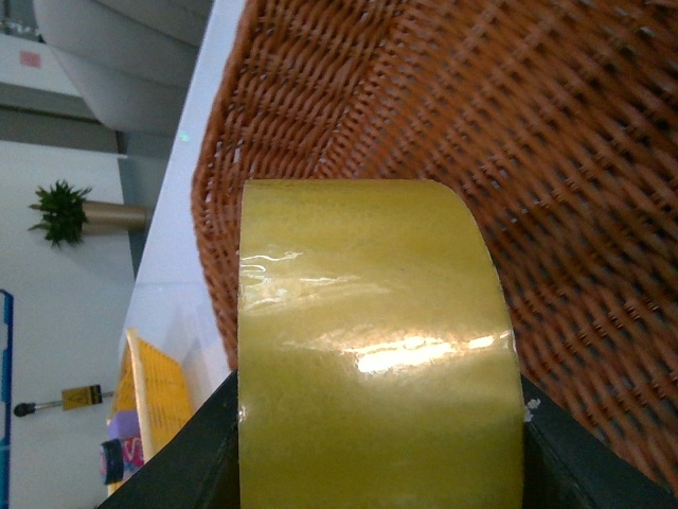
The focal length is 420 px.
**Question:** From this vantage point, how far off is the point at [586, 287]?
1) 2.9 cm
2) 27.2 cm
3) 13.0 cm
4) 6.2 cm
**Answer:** 3

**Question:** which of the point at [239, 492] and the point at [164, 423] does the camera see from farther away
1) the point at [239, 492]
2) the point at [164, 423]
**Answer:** 2

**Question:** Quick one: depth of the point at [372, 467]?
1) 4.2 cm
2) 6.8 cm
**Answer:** 2

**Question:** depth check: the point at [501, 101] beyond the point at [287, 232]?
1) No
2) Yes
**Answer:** 2

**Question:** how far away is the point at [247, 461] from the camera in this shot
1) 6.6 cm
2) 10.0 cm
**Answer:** 1

